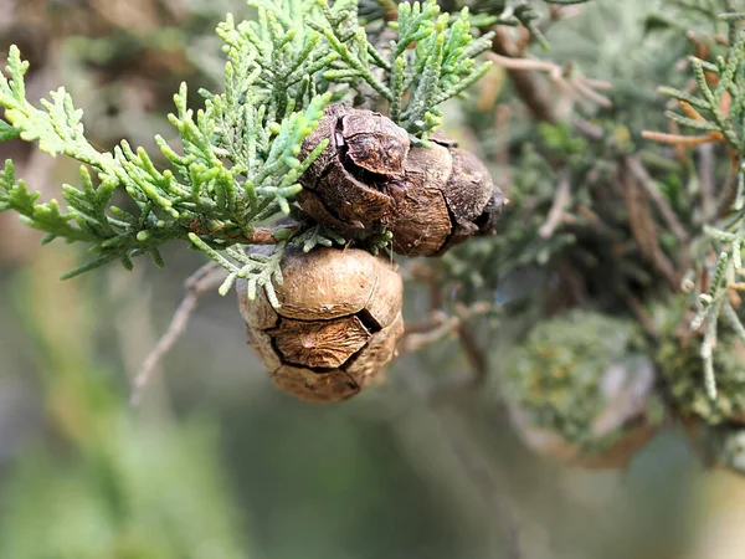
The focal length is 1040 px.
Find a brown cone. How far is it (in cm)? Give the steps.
Location: (397, 184)
Endpoints: (303, 152), (494, 216)
Apparent size = sqrt((494 - 303)^2 + (216 - 152)^2) = 201 px
Actual size ≈ 2.8 cm
Depth = focal length * actual size / apparent size = 1040 * 2.8 / 201 = 14.5 cm
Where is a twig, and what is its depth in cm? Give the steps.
Location: (176, 323)
Endpoints: (129, 401), (215, 263)
Apparent size = sqrt((215 - 129)^2 + (401 - 263)^2) = 163 px
Actual size ≈ 2.7 cm
Depth = focal length * actual size / apparent size = 1040 * 2.7 / 163 = 17.2 cm
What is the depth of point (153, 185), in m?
0.14
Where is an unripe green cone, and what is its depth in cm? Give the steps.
Location: (584, 389)
Endpoints: (533, 328), (635, 452)
Apparent size = sqrt((635 - 533)^2 + (452 - 328)^2) = 161 px
Actual size ≈ 3.1 cm
Depth = focal length * actual size / apparent size = 1040 * 3.1 / 161 = 20.0 cm
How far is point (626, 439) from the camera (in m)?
0.21
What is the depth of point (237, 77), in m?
0.14
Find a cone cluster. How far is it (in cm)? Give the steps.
Location: (356, 281)
Endpoints: (287, 390), (438, 137)
Apparent size = sqrt((438 - 287)^2 + (390 - 137)^2) = 295 px
Actual size ≈ 4.1 cm
Depth = focal length * actual size / apparent size = 1040 * 4.1 / 295 = 14.5 cm
